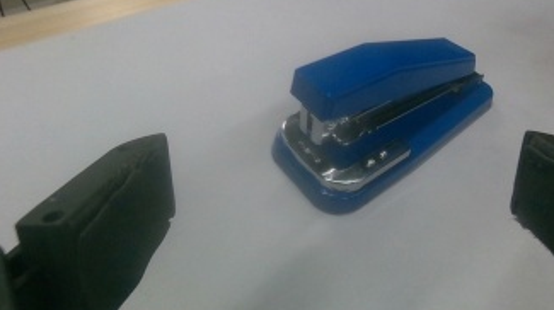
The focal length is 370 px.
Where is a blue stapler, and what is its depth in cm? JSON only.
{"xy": [391, 94], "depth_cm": 16.6}
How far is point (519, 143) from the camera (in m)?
0.204
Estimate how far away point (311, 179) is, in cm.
17.0
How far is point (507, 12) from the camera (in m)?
0.312
